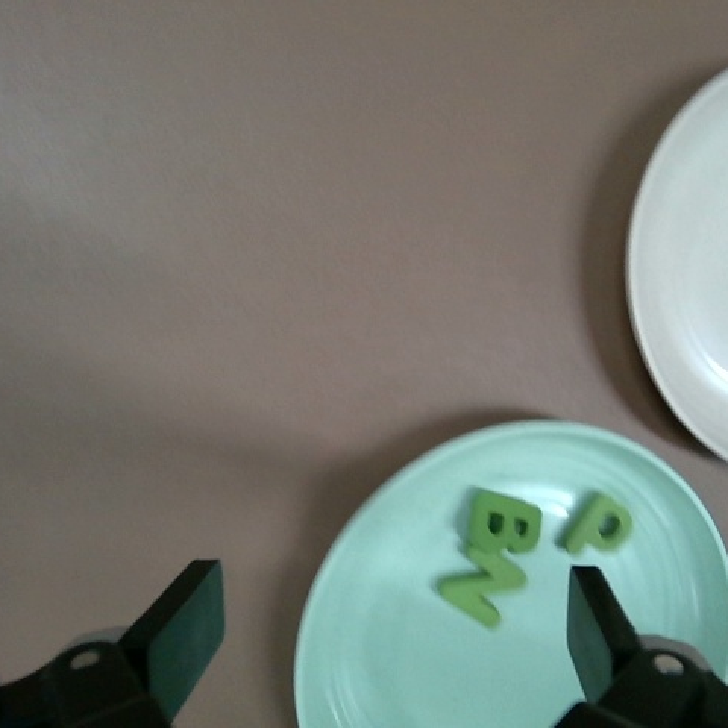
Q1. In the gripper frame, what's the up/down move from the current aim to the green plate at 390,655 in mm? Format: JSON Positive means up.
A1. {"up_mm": -67}

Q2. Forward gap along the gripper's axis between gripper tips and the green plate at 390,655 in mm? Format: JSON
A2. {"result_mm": 80}

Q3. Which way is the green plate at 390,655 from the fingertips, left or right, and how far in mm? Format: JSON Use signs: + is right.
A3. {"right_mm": -8}

